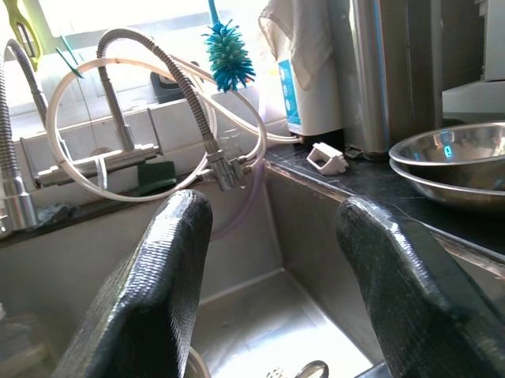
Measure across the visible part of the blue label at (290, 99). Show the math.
Real size ~ 10.2 cm
Endpoints: (284, 61), (294, 124)
Apparent size = sqrt((294 - 284)**2 + (124 - 61)**2) = 64 px
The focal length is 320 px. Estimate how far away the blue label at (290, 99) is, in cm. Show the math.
Depth = focal length * real size / apparent size = 320 * 10.2 / 64 = 51.0 cm
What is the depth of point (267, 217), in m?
0.58
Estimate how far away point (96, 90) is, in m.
0.50
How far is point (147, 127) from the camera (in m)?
0.51
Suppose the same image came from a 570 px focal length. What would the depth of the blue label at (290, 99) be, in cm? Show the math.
Depth = focal length * real size / apparent size = 570 * 10.2 / 64 = 90.8 cm
